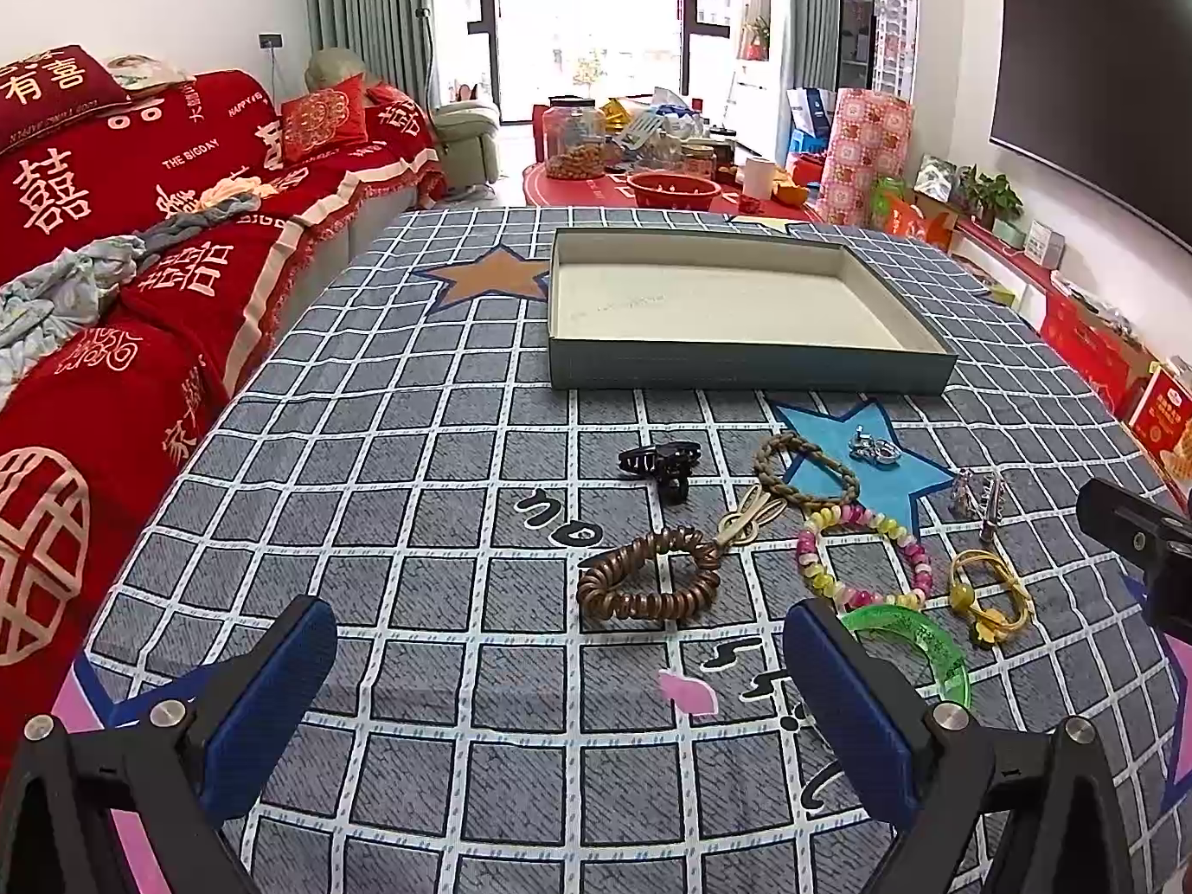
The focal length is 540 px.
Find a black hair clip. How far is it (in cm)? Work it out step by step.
Position in the image: (669, 466)
Edge pixels: (660, 445), (660, 498)
Size in pixels = 498 - 445 = 53 px
True size ≈ 2.6 cm
Distance = focal length * true size / size in pixels = 540 * 2.6 / 53 = 26.5 cm
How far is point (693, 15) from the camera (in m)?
3.48
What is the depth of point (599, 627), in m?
0.20
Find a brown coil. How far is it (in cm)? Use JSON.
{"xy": [596, 594], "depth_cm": 19.7}
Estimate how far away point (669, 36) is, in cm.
362.2
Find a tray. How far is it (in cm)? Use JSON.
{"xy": [692, 309], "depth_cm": 39.9}
